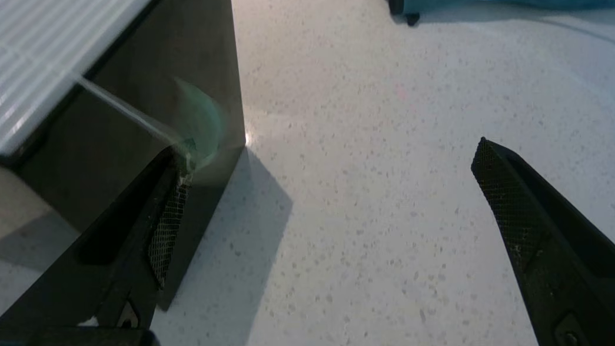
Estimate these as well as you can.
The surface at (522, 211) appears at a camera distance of 96 mm.
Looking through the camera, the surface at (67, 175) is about 112 mm away.
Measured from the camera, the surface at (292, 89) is 318 mm away.
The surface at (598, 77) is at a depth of 348 mm.
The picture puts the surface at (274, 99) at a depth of 312 mm.
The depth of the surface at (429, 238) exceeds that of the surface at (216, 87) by 45 mm.
